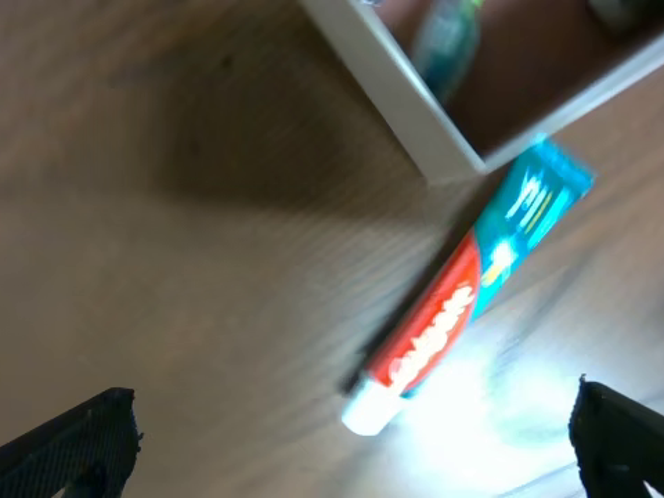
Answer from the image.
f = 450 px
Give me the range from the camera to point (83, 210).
It's about 8.2 in away.
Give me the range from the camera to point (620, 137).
It's about 7.3 in away.
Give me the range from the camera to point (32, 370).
It's about 8.6 in away.
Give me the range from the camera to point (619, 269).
It's about 7.5 in away.
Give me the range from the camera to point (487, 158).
It's about 4.2 in away.
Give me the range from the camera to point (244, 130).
It's about 7.8 in away.
